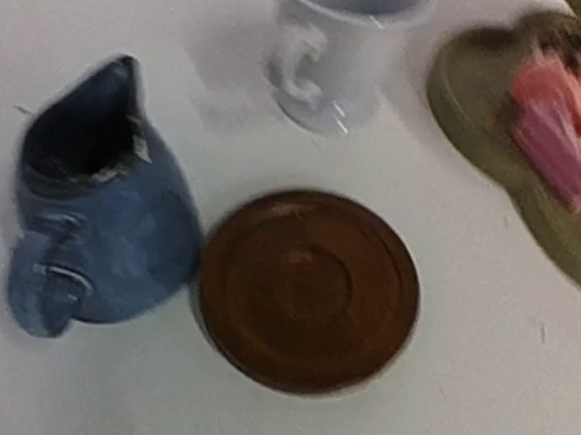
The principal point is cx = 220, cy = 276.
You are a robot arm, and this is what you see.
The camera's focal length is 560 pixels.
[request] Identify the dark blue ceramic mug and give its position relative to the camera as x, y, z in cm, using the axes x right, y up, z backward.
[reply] (-4.8, 2.7, -21.3)
